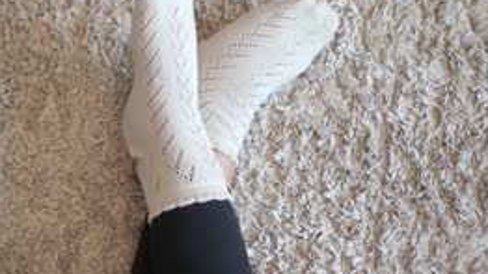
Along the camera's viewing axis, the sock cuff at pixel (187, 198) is 1.17 meters out.
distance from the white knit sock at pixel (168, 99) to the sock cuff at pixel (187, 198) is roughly 0.13 meters
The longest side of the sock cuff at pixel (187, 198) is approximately 0.08 meters.
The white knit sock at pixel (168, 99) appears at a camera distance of 1.24 meters.
